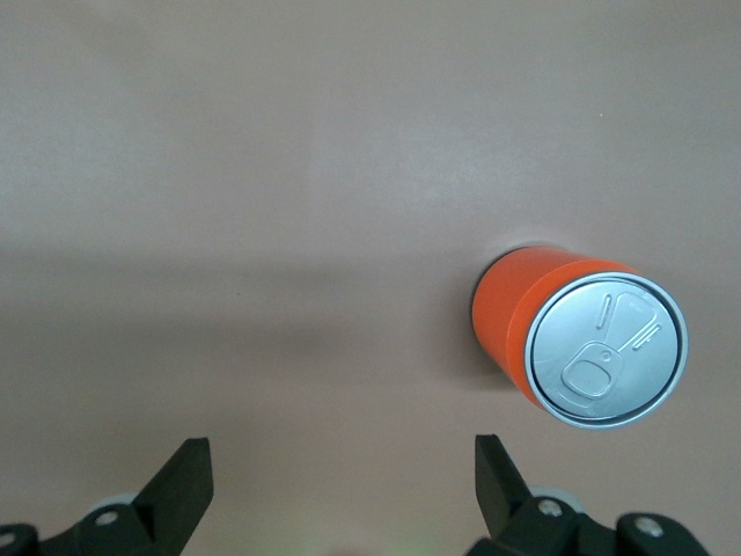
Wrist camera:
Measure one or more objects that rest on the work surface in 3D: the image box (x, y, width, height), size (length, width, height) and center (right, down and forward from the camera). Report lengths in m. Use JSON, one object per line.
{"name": "orange soda can", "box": [471, 247, 217, 182], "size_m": [0.178, 0.160, 0.203], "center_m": [0.228, 0.053, 0.539]}

